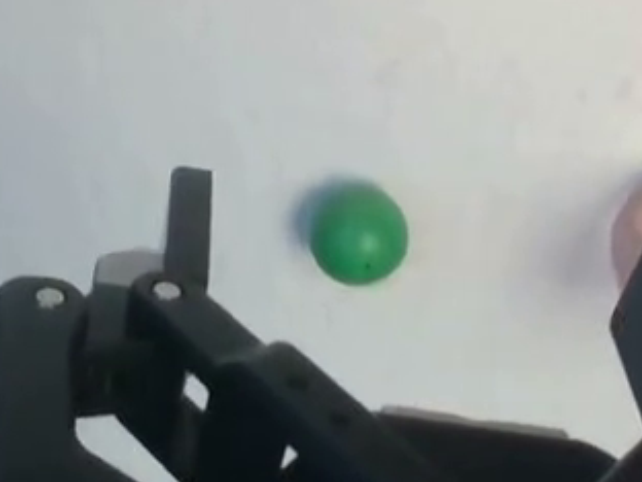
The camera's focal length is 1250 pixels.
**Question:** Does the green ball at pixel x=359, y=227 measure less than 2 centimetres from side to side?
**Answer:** Nope

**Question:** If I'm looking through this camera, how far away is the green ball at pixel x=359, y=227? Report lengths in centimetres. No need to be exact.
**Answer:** Approx. 54 centimetres

